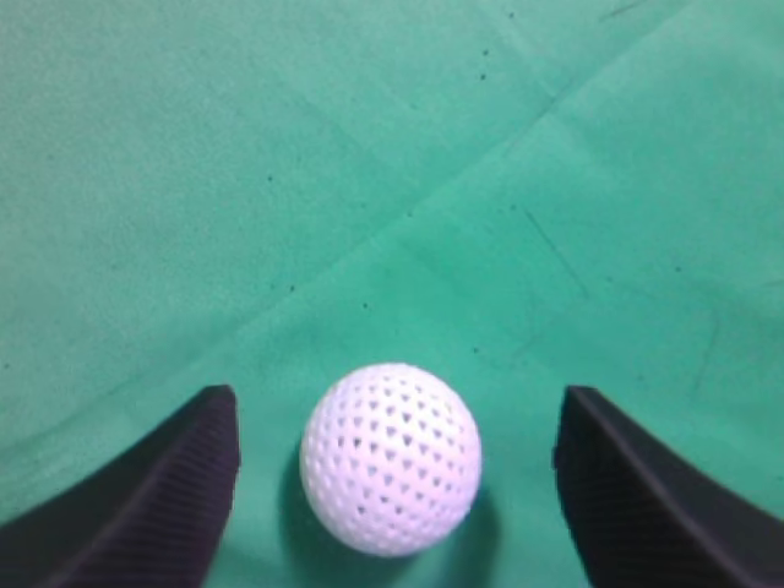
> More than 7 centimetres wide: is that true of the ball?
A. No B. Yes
A. No
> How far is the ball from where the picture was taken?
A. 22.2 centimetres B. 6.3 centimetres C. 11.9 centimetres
C. 11.9 centimetres
